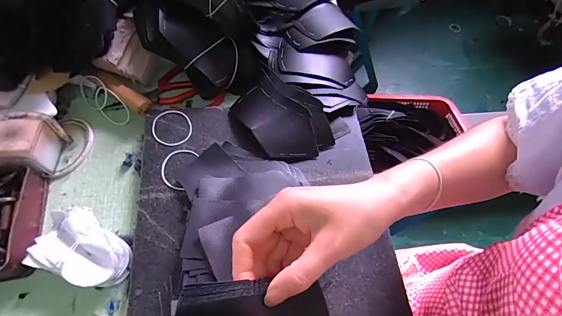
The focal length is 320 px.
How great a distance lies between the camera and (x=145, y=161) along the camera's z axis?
0.414 metres

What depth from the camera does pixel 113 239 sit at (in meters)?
0.362

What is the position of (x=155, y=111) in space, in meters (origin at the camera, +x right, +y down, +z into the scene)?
(-0.180, -0.066, 0.456)

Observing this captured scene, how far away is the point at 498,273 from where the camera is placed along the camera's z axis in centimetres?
25.8

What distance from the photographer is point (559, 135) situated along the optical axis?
0.262 m

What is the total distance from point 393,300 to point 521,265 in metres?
0.157

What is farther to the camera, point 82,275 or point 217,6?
point 217,6

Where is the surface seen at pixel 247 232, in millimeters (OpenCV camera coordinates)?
(-24, 54, 229)

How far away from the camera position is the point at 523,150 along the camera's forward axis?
28.7 cm

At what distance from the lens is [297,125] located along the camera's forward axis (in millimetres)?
427

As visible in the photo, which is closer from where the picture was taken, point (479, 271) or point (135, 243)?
point (479, 271)

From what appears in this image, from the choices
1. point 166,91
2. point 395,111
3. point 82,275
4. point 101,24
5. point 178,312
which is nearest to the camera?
point 178,312

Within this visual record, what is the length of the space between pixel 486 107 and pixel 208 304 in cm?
172.5

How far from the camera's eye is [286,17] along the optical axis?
0.514 meters

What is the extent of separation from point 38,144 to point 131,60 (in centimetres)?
17.5

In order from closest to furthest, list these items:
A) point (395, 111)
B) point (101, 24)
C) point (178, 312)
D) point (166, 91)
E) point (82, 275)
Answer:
1. point (178, 312)
2. point (82, 275)
3. point (101, 24)
4. point (166, 91)
5. point (395, 111)

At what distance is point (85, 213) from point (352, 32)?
1.495 ft

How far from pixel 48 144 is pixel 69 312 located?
209 millimetres

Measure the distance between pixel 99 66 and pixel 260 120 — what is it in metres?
0.253

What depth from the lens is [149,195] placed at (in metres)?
0.392

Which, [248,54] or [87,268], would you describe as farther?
[248,54]

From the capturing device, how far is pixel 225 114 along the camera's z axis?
0.457 meters

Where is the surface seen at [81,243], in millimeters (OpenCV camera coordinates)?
(-220, 94, 353)
